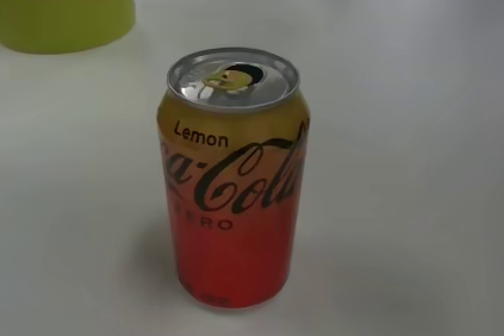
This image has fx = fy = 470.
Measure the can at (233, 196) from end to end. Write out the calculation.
Physical span ≈ 12.8 cm
Endpoints: (233, 48), (233, 308)
Apparent span = 308 − 48 = 260 px
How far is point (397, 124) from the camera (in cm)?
39.2
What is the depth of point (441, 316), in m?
0.252
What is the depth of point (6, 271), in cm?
27.8
